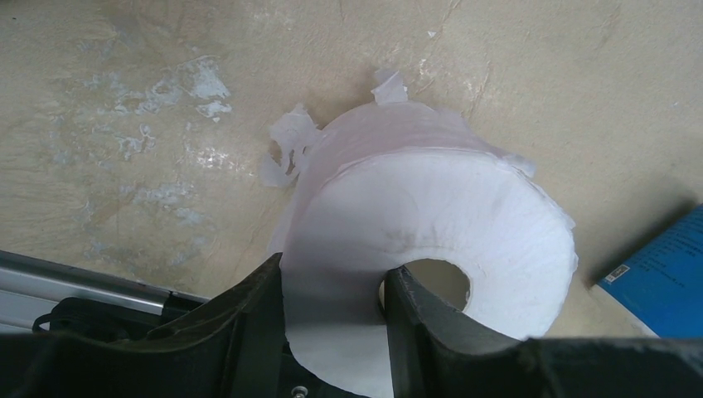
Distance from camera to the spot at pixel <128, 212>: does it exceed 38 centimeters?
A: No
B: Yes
A
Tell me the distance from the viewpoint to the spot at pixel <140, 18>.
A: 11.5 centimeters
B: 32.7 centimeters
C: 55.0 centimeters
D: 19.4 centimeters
D
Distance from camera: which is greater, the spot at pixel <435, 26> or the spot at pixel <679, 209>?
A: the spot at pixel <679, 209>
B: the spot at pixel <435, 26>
A
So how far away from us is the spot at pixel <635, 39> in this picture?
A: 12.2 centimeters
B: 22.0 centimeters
B
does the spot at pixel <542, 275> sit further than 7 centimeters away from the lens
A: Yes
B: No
A
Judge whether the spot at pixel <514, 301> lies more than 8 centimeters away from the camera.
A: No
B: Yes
B
